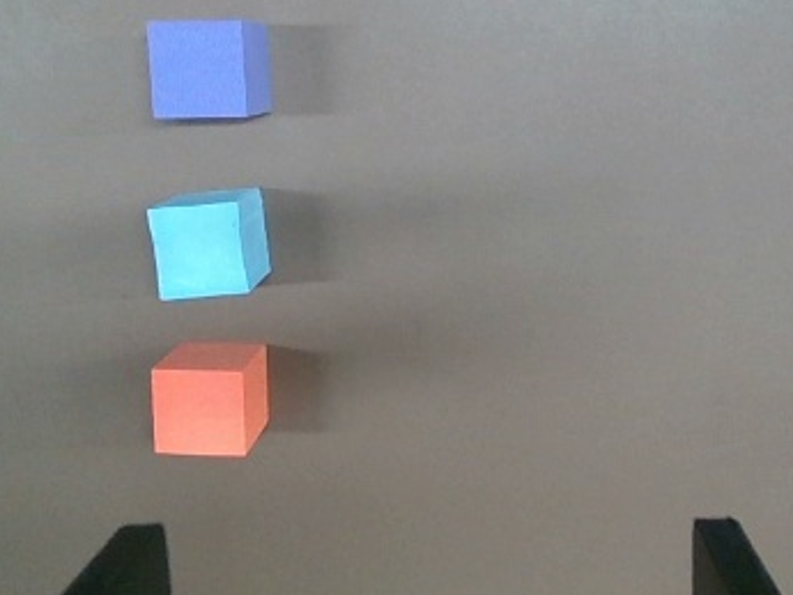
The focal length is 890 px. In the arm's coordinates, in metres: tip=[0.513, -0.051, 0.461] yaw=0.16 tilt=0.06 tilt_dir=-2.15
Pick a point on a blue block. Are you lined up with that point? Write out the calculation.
Blue block: pixel (212, 249)
Where the gripper would land: (496, 191)
Error right in the picture ≈ -0.175 m
Error up in the picture ≈ -0.026 m
Picture right, in the arm's axes = (cos(yaw), sin(yaw)) = (cos(0.16), sin(0.16)) = (0.987, 0.159)
Picture up, in the arm's axes = (-sin(yaw), cos(yaw)) = (-0.159, 0.987)
Move = error right × picture right + error up × picture up = -0.175 × (0.987, 0.159) + (-0.026) × (-0.159, 0.987) = (-0.169, -0.053) m
New position = tip + move = (0.513, -0.051) + (-0.169, -0.053) = (0.344, -0.104) m
Length of the move = √((-0.169)² + (-0.053)²) = 0.177 m
Lined up (within 0.02 m)? 0.177 ≥ 0.02, so no
